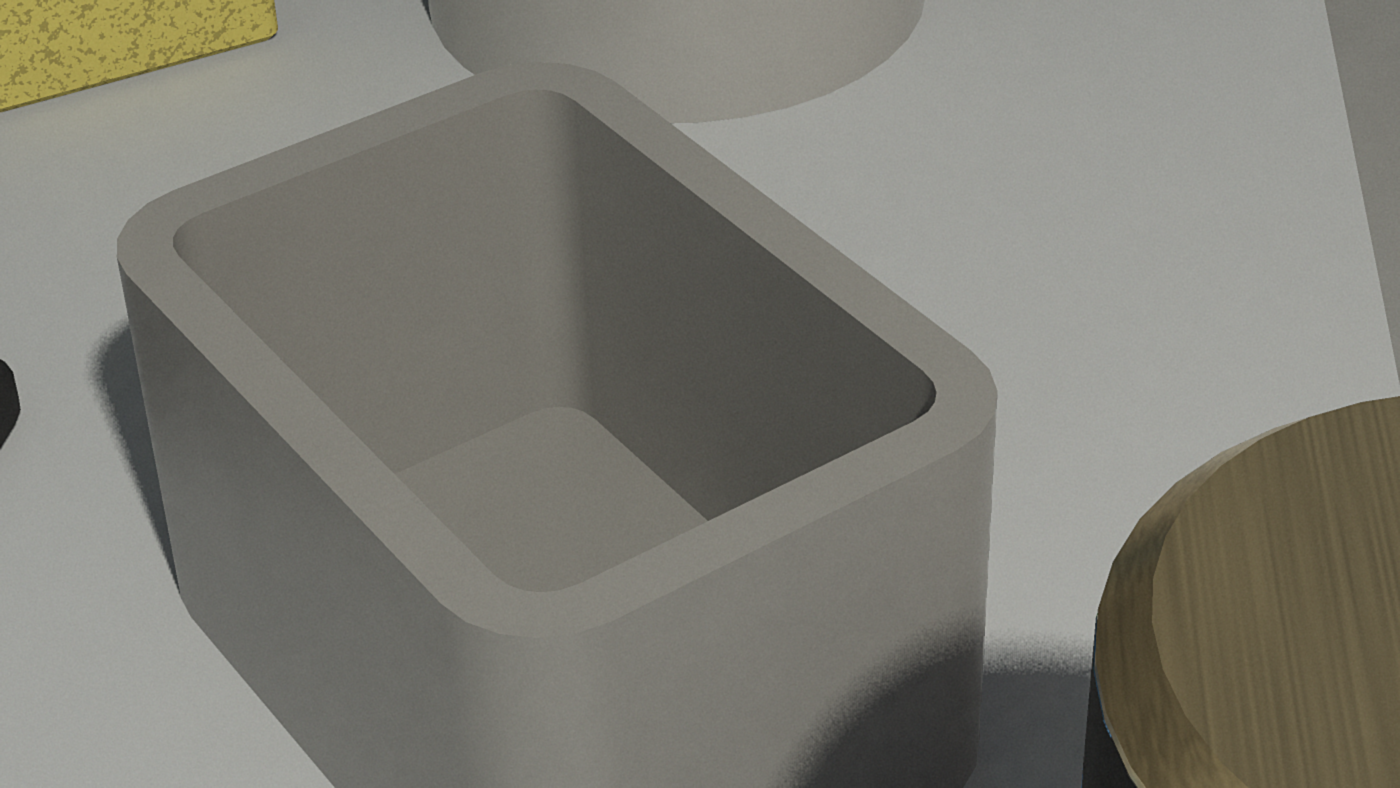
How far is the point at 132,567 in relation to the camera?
0.403m

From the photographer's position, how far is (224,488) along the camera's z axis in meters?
0.358

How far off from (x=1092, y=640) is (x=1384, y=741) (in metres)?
0.185

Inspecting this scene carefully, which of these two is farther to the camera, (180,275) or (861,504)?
(180,275)

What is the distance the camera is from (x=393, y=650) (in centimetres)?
32.7

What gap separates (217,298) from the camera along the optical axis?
353 millimetres

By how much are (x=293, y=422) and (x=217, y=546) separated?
0.143ft

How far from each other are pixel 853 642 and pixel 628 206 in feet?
0.268

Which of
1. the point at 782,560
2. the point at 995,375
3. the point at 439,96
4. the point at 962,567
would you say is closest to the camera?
the point at 782,560

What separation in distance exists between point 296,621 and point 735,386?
0.069 meters

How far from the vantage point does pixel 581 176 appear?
15.54 inches

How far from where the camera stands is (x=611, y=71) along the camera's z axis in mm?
486

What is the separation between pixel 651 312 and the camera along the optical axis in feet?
1.289

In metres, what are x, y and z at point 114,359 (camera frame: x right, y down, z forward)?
(-0.092, -0.005, 0.442)

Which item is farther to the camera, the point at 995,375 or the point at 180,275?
the point at 995,375

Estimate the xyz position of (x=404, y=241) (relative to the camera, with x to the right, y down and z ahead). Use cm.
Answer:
(-4.1, -2.1, 39.1)

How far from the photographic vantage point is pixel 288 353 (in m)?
0.389
